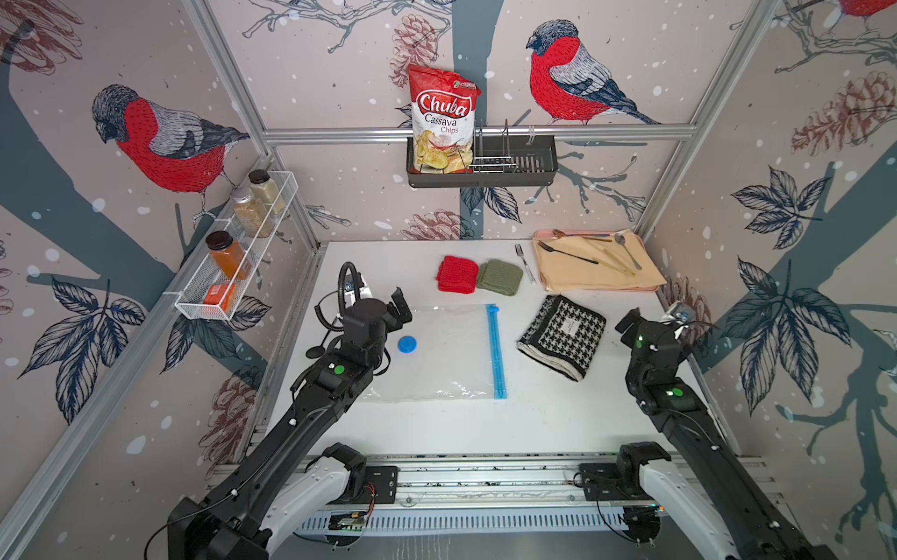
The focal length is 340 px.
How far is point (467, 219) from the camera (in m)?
1.232
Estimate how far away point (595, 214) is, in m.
1.232
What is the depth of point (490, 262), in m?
1.127
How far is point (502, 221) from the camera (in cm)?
124.7
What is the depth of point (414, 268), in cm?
115.7
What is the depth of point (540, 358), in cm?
92.0
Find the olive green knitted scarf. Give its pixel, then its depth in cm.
(504, 277), 107.8 cm
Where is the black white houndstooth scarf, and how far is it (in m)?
(560, 338), 0.944 m
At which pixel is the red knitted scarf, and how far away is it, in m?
(458, 275), 1.086 m
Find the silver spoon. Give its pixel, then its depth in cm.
(620, 238), 122.9 cm
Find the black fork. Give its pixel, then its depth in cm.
(548, 248), 120.3 cm
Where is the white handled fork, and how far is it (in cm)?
(519, 249), 121.2 cm
